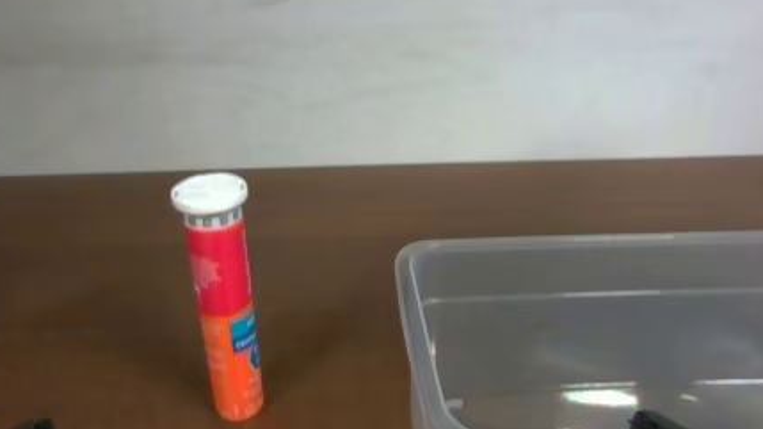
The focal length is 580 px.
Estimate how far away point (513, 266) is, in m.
0.298
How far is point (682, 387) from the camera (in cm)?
34.5
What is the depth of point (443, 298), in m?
0.304
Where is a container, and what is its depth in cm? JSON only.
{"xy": [740, 331], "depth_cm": 33.1}
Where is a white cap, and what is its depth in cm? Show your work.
Position in the image: (210, 194)
Opposite edges: (171, 194), (246, 194)
Span in the image = 246 − 171 = 75 px
True span ≈ 3.4 cm
Depth = focal length × true span ÷ span in the image = 580 × 3.4 ÷ 75 = 26.3 cm
